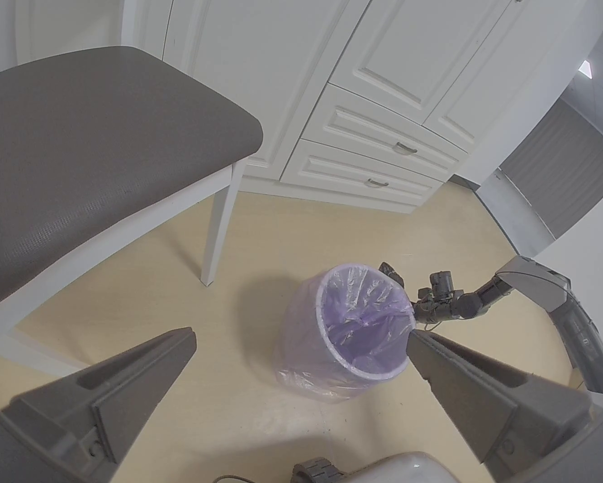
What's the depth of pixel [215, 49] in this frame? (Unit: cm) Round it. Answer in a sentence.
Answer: Seen from the camera, pixel [215, 49] lies at a depth of 39 centimeters.
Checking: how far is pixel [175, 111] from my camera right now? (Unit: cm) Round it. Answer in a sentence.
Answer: Pixel [175, 111] is at a depth of 21 centimeters.
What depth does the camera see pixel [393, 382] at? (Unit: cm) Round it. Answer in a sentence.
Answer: The z-distance from the camera to pixel [393, 382] is 61 centimeters.
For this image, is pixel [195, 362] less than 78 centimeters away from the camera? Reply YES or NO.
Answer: YES
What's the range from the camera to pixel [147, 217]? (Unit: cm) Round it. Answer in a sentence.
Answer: In this image, the depth of pixel [147, 217] is roughly 21 centimeters.
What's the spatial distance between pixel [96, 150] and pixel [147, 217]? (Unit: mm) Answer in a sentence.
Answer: In the real scene, pixel [96, 150] and pixel [147, 217] are separated by 81 millimeters, point to point.
